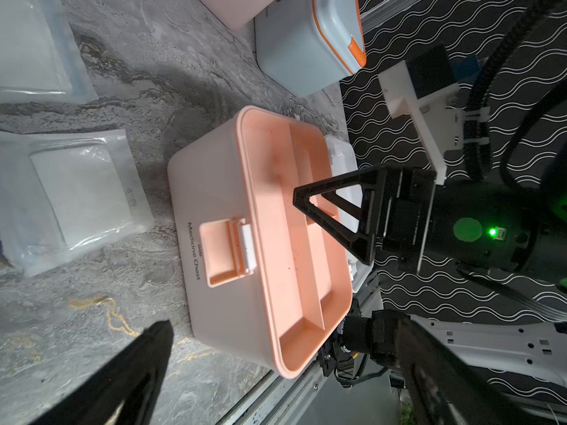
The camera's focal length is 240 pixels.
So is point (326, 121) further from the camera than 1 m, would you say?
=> No
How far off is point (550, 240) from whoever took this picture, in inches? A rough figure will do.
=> I'd say 6 in.
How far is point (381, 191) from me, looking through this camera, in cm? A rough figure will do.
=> Around 17 cm.
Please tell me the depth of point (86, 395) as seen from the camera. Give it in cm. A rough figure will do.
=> 6 cm.
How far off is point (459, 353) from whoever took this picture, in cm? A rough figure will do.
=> That's 40 cm.
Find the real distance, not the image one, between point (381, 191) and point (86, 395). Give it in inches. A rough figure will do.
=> 7 in
